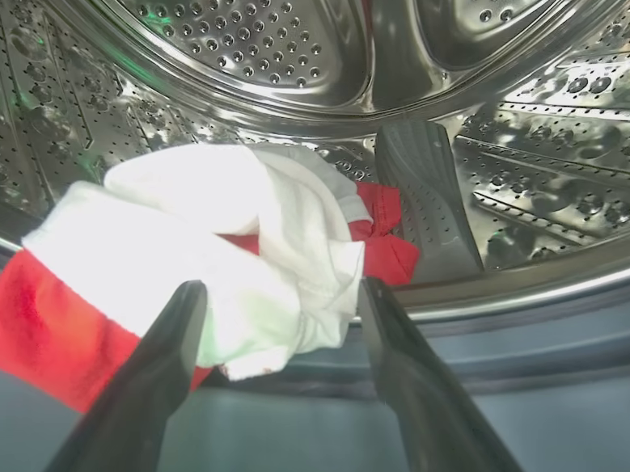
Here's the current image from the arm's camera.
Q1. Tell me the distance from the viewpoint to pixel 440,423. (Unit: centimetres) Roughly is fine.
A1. About 7 centimetres.

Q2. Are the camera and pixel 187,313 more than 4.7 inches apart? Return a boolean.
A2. False

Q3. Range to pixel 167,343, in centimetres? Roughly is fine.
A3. About 8 centimetres.

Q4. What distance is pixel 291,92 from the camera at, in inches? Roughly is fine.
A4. About 15 inches.

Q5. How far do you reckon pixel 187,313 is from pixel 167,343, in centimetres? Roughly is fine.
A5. About 1 centimetre.

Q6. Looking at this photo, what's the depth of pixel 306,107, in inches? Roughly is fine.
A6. About 16 inches.

